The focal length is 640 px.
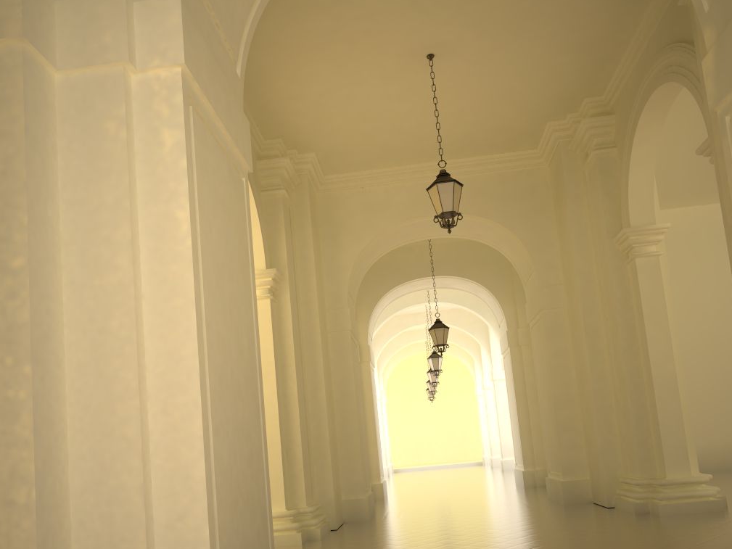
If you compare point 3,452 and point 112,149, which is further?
point 112,149

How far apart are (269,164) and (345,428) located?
15.9ft

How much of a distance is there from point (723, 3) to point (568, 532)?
597cm

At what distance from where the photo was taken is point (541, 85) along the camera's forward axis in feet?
34.0

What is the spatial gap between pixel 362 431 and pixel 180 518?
30.3ft

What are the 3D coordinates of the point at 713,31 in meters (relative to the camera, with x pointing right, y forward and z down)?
(2.56, 5.03, -1.77)

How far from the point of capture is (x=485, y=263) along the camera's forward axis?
1679 cm

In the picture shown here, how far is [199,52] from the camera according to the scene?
4.20 metres

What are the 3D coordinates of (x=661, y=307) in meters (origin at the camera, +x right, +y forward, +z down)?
(4.43, 9.57, 0.51)

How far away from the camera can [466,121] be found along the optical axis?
36.7 ft

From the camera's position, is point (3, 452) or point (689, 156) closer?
point (3, 452)

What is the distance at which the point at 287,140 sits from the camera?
36.9 ft

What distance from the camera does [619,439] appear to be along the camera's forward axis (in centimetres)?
1009

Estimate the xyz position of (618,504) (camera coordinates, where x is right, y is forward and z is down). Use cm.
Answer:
(402, 967, 363)

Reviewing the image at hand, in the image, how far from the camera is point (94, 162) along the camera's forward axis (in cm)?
368

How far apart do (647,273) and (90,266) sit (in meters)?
8.46

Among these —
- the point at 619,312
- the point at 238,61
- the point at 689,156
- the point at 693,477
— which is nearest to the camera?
the point at 238,61

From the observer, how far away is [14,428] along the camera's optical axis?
3.01 m

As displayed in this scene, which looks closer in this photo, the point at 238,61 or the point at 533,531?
the point at 238,61

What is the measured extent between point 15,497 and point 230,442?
1205 mm

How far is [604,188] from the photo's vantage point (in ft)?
34.4

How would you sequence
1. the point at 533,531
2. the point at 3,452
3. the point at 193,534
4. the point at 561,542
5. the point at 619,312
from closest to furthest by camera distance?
the point at 3,452 < the point at 193,534 < the point at 561,542 < the point at 533,531 < the point at 619,312

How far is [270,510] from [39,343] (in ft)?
6.97
